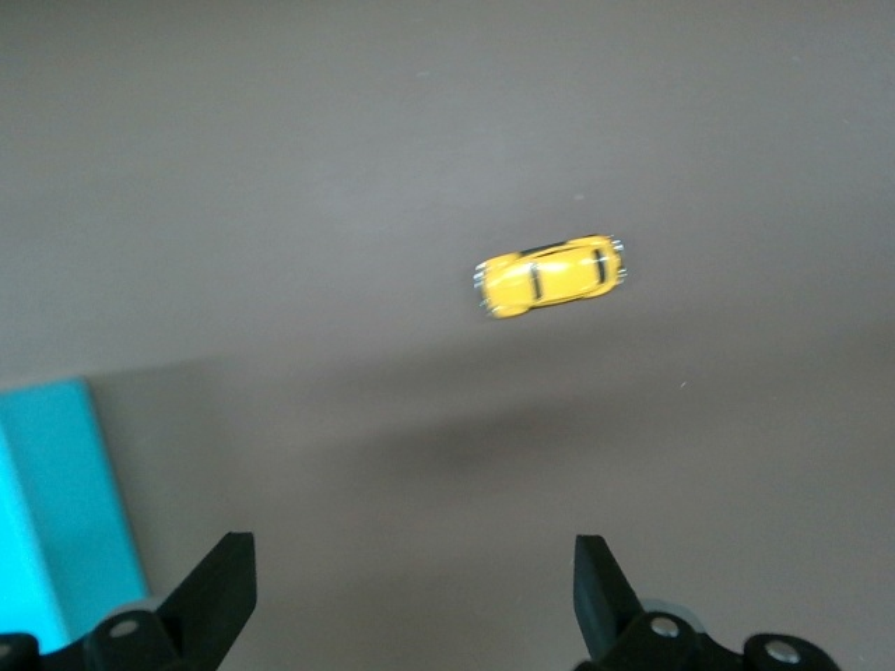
Input: Tell me whether the yellow beetle car @ (518, 283) sits left of the fingers. True or false?
Output: False
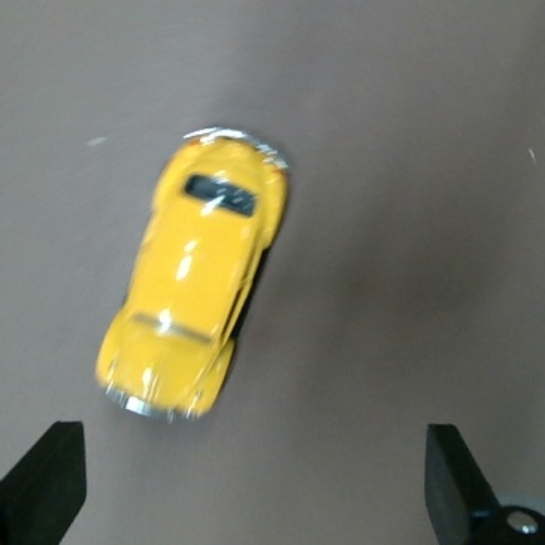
Input: Tell me whether the yellow beetle car @ (167, 345) sits left of the fingers. True or false?
Output: True
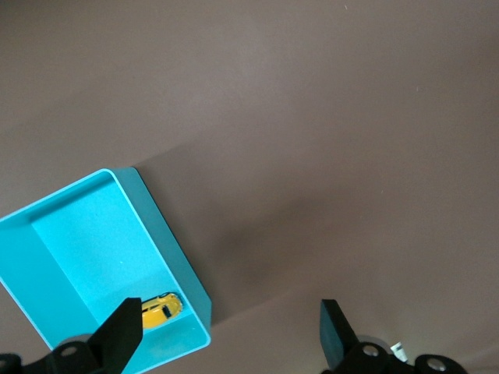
Input: Tell me whether the yellow beetle car @ (161, 308) sits left of the fingers. True or false?
Output: True
